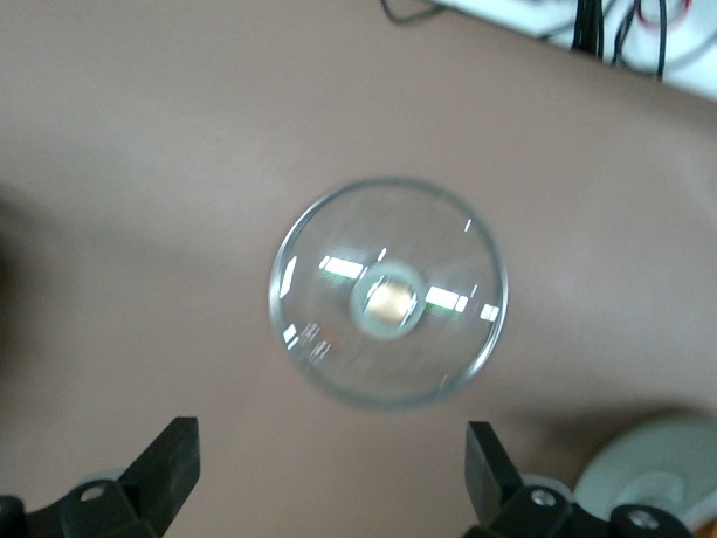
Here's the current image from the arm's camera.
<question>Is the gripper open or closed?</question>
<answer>It is open.</answer>
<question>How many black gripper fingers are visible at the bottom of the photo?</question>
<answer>Two black gripper fingers are visible.</answer>
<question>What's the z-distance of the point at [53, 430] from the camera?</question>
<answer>The point at [53, 430] sits about 48.7 centimeters away.</answer>
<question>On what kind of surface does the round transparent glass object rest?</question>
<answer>The round transparent glass object rests on a plain brownish-beige surface.</answer>
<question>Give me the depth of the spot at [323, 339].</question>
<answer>47.4 centimeters from the camera.</answer>
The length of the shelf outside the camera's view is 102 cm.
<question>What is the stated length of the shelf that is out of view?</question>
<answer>The stated length of the shelf is 102 cm.</answer>
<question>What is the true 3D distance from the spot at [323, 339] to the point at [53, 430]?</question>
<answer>Looks like 31.2 centimeters.</answer>
